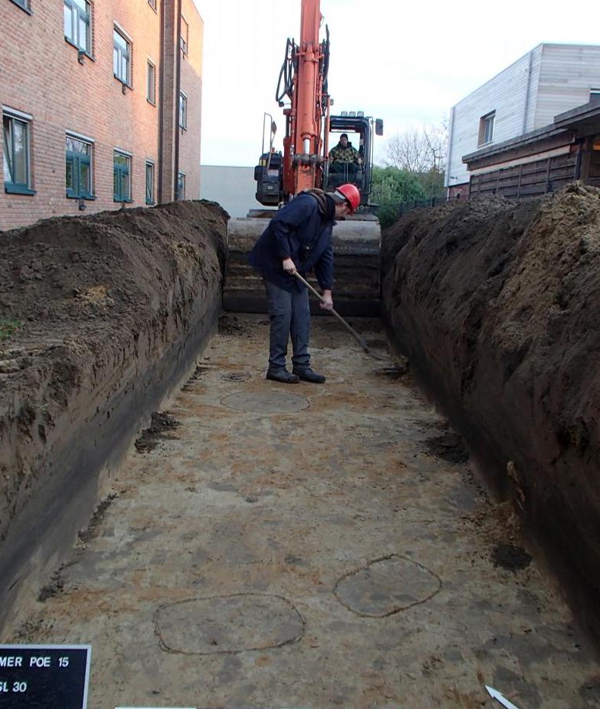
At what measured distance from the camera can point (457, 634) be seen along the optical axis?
2457 millimetres

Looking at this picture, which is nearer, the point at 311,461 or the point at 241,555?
the point at 241,555

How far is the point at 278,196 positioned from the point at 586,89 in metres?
16.6

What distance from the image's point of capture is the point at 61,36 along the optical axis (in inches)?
472

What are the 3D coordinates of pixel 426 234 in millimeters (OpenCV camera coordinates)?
(1420, -1352, 7381)

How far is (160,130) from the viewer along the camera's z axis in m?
21.1

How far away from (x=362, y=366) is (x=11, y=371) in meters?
4.62

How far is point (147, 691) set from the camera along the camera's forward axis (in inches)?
83.2

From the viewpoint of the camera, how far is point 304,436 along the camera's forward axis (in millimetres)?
4579

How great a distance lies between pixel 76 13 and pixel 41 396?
13047 mm

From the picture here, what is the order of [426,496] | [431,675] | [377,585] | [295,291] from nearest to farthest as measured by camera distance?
[431,675] → [377,585] → [426,496] → [295,291]

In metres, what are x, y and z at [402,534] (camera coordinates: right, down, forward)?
(0.50, 0.88, 3.21)

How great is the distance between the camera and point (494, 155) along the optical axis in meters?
18.0

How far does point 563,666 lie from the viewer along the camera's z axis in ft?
7.49

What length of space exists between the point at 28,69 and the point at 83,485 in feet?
32.2

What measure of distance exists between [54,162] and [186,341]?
7714 mm

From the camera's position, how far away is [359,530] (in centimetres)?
324

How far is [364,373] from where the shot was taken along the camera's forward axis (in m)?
6.59

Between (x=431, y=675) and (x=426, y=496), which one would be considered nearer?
(x=431, y=675)

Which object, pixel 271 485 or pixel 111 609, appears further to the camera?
pixel 271 485

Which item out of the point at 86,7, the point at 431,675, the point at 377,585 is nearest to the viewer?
the point at 431,675

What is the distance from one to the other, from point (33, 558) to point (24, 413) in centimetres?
57

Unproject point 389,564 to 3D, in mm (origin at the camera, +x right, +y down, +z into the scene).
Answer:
(399, 941, 2933)
